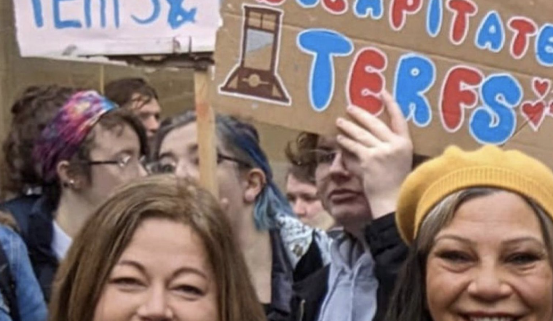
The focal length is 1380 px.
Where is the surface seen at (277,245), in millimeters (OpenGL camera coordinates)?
(2, -269, -4380)

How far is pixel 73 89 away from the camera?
440 cm

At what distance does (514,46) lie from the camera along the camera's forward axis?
11.1 ft

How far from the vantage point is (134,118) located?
4252mm

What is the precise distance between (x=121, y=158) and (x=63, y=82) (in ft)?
9.43

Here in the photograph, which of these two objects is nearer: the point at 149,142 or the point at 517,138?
the point at 517,138

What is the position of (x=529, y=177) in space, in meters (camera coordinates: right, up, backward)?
(0.53, -0.04, -2.92)

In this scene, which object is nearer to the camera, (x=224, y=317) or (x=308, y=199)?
(x=224, y=317)

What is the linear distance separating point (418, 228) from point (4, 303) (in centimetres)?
121

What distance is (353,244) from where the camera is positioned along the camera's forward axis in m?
3.55

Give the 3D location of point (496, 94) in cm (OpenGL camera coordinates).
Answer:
(54, 16, -338)

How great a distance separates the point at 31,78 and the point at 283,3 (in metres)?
3.89

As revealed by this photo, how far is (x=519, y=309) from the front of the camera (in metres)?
2.84

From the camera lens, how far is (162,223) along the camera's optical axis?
2.96 metres

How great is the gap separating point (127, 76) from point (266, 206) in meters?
2.26

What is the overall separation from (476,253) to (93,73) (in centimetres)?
376

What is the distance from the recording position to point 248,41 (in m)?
3.51

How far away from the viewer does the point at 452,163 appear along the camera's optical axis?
300 cm

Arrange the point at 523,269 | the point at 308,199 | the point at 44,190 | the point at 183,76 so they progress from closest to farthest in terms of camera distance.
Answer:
the point at 523,269 < the point at 44,190 < the point at 308,199 < the point at 183,76

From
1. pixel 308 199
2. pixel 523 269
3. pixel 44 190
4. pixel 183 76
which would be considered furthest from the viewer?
pixel 183 76

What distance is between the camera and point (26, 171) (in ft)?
14.0

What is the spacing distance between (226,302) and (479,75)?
3.05 ft

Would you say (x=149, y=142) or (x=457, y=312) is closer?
(x=457, y=312)
